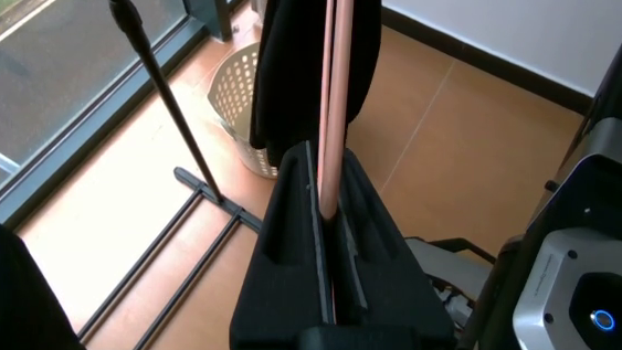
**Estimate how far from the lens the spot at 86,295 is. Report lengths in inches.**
Roughly 41.6 inches.

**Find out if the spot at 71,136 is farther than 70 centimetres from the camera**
Yes.

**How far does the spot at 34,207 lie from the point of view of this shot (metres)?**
Roughly 1.155 metres.

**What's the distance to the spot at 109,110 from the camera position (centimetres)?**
Roughly 125.7 centimetres.

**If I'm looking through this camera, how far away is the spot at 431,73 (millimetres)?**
Roughly 1476 millimetres.

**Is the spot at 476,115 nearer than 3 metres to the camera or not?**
Yes.

